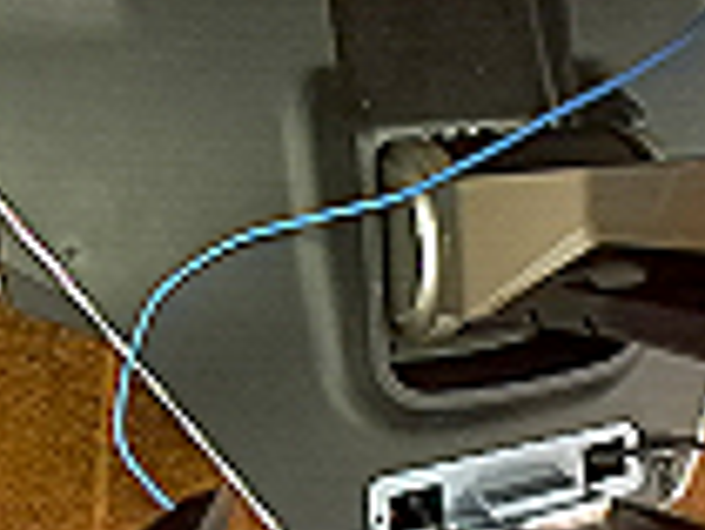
farther one between the surface at (580, 63) and the surface at (258, 318) - the surface at (580, 63)
the surface at (674, 305) distance to camera - 10 inches
point-to-point distance the surface at (580, 63)–the surface at (674, 305) - 12 inches
farther of the surface at (661, 472) and the surface at (171, 191) - the surface at (661, 472)
the surface at (386, 472) distance from lens - 16 inches
